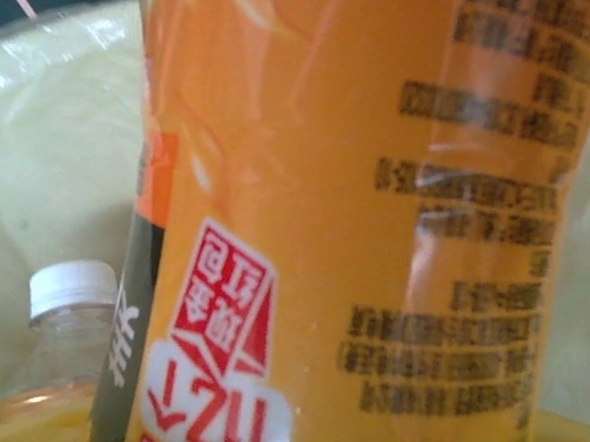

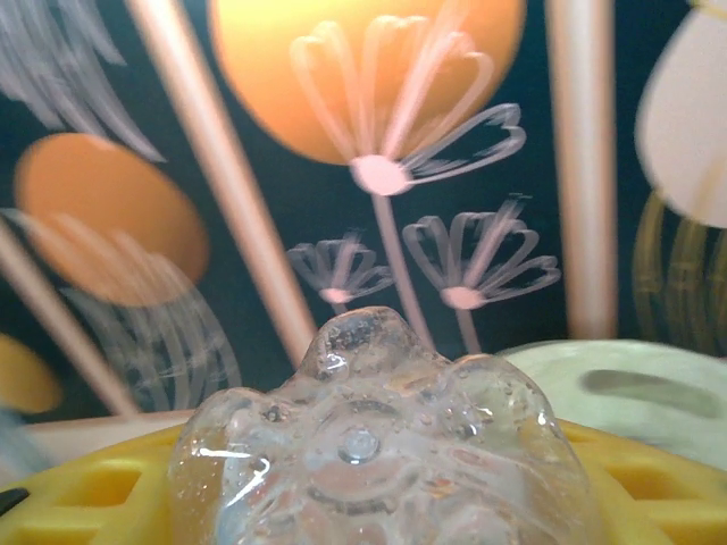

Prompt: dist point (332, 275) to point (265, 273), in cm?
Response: Approximately 8.2cm.

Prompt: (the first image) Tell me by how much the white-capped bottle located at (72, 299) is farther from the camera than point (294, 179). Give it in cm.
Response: Approximately 12.4cm.

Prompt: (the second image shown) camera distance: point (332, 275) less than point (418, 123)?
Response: Nope.

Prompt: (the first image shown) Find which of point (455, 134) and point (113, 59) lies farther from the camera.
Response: Point (113, 59).

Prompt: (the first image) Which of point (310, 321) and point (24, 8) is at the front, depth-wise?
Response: Point (310, 321).

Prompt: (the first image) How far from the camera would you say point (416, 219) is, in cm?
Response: Approximately 5.3cm.

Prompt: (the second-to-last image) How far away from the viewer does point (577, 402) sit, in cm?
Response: Approximately 16.4cm.

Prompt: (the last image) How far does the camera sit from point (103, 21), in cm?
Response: Approximately 41.5cm.

